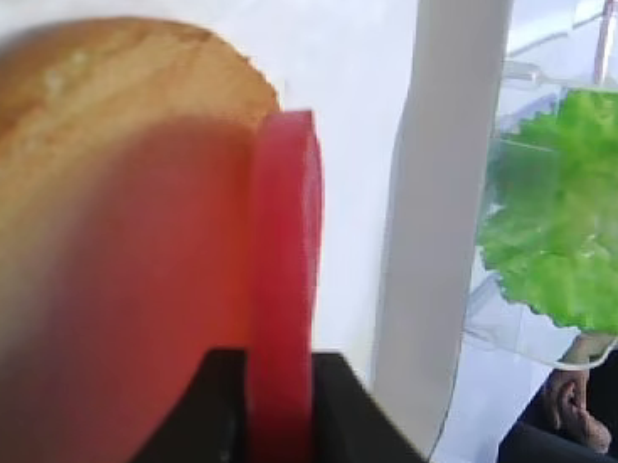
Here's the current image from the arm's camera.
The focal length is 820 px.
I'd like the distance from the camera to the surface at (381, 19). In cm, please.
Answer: ~21.1 centimeters.
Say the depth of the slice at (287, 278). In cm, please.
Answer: ~10.1 centimeters.
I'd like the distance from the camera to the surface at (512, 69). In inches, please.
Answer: ~11.3 inches.
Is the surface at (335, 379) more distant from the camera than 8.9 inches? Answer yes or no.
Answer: No.
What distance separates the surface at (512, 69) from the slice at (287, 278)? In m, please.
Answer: ~0.210 meters.
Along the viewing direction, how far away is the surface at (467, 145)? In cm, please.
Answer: ~24.0 centimeters.
